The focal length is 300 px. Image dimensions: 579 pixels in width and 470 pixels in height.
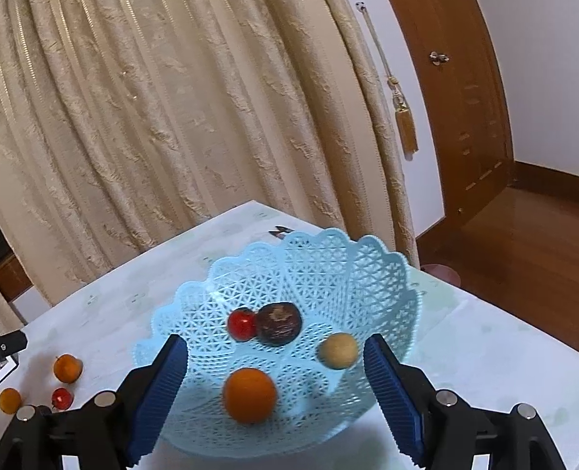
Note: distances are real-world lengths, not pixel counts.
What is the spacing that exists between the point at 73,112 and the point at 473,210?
1939 mm

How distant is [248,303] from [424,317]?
16.1cm

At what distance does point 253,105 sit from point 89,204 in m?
0.520

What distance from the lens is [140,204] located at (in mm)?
756

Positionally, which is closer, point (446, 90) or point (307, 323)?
point (307, 323)

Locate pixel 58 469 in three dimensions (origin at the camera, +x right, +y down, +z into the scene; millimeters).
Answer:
(-62, 62, 42)

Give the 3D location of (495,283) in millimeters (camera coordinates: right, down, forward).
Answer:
(946, 196, 1115)

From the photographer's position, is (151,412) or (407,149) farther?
(407,149)

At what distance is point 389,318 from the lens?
0.622 feet

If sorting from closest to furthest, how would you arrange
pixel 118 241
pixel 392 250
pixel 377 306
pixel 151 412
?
1. pixel 151 412
2. pixel 377 306
3. pixel 118 241
4. pixel 392 250

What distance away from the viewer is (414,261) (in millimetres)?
1091

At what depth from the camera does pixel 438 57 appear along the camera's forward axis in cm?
114.1

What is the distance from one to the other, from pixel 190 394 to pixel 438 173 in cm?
147.0

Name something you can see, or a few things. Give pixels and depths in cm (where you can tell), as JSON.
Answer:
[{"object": "dark fruit", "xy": [279, 322], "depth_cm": 22.7}, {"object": "tan fruit", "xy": [338, 350], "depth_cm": 18.7}, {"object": "tomato", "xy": [241, 323], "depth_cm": 24.4}, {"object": "basket", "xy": [325, 260], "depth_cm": 26.8}, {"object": "wooden floor", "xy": [568, 284]}]

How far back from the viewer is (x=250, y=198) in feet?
2.949

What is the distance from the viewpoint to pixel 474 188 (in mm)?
1535

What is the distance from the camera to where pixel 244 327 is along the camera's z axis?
0.798ft

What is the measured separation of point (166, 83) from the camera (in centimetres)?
69.0
